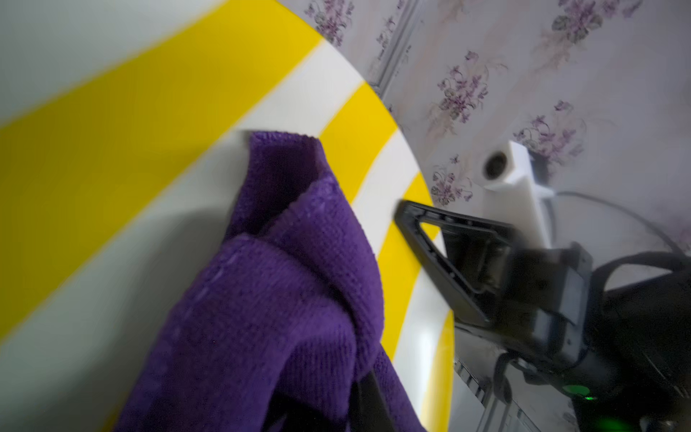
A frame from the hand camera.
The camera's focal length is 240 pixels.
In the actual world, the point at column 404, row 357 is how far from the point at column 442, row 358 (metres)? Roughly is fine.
0.04 metres
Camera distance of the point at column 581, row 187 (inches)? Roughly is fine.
19 inches
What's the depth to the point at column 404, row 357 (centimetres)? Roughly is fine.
14 centimetres
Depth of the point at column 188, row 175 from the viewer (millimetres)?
82 millimetres
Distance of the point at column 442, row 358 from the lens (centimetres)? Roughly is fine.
16 centimetres
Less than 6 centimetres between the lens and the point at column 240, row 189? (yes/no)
No
